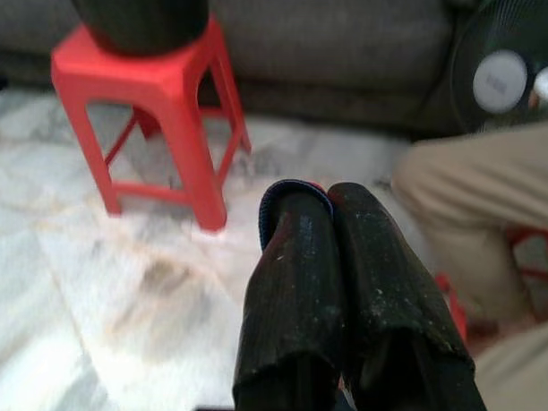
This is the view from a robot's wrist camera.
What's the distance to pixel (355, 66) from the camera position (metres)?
Around 0.854 metres.
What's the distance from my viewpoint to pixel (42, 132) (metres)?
Around 1.137 metres.
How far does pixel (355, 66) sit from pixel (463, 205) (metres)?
Around 0.466 metres.
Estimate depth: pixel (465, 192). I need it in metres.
Around 0.527 metres.
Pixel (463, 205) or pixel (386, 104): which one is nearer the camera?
Pixel (463, 205).
